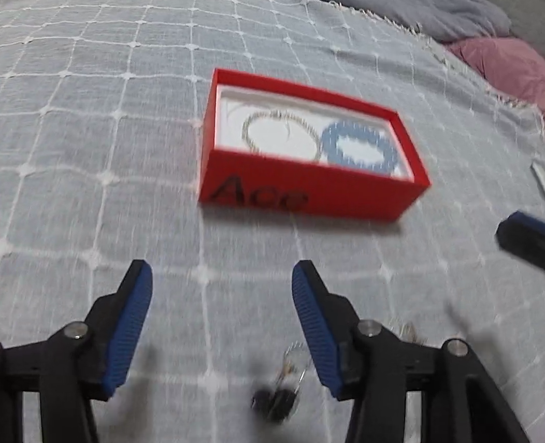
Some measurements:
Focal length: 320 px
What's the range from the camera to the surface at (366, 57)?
438 millimetres

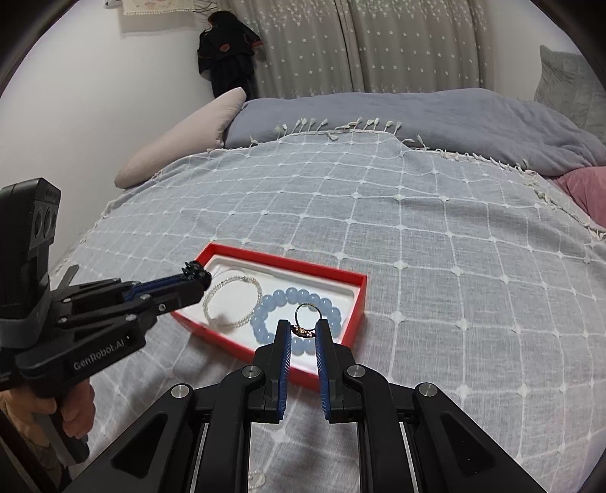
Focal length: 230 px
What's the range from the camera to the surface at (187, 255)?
345 millimetres

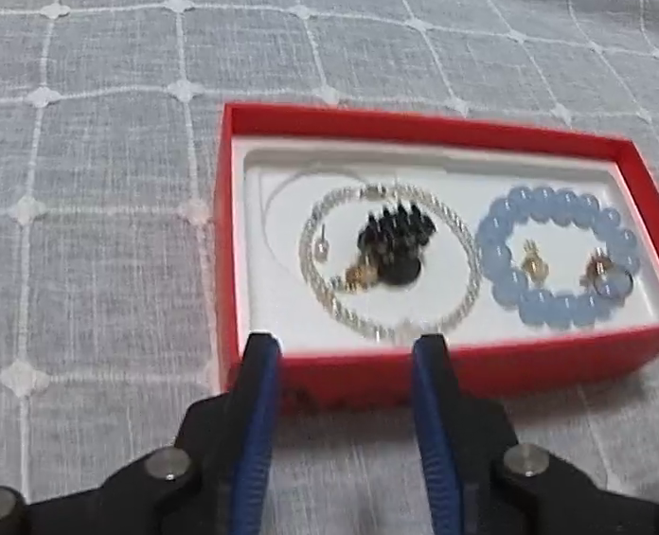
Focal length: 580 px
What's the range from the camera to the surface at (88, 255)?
212 millimetres

